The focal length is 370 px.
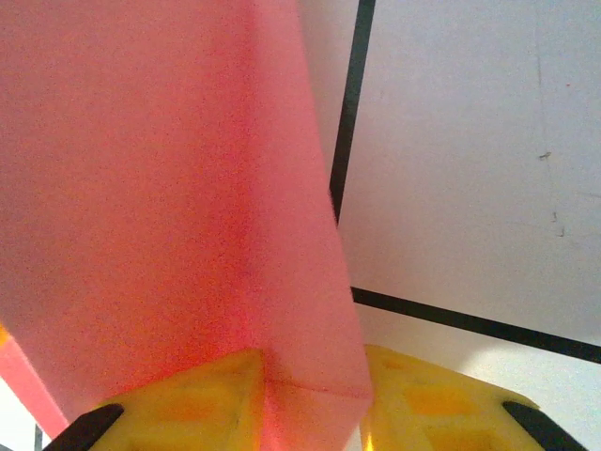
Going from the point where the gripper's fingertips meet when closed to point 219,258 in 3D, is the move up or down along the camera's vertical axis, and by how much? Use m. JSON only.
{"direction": "up", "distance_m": 0.026}

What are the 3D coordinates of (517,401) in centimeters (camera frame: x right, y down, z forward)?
(3.8, 3.0, 6.3)

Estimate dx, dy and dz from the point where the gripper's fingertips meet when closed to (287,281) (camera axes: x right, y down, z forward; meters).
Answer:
(-0.005, -0.020, 0.010)

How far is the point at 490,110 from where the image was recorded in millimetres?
82

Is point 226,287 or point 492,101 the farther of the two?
point 226,287

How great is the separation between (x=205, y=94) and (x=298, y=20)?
31 millimetres

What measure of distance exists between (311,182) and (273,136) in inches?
0.64

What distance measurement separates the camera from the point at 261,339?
0.347ft

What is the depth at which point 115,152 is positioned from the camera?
0.333 ft

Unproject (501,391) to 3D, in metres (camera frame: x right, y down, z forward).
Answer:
(0.036, 0.029, 0.066)

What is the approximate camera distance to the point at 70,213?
0.329 ft

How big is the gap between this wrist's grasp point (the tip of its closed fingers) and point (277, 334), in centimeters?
1.4

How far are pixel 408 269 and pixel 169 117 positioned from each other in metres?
0.075

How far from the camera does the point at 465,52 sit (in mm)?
82

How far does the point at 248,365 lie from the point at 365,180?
0.168 feet

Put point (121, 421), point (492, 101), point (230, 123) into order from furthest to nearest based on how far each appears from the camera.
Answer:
point (230, 123), point (492, 101), point (121, 421)

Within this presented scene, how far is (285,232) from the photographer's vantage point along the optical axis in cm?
10.2

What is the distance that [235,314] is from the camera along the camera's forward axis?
10.9 centimetres

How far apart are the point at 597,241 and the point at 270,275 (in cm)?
7.7

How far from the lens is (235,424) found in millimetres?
63

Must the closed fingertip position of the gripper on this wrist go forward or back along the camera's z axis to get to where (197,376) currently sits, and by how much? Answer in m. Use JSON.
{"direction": "back", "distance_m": 0.018}

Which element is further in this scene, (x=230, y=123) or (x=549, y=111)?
(x=230, y=123)

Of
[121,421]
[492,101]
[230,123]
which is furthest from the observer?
[230,123]

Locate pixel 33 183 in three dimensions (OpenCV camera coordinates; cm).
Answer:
(-6.9, -1.2, 9.6)

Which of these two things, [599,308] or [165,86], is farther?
[165,86]

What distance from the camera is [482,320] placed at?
0.088m
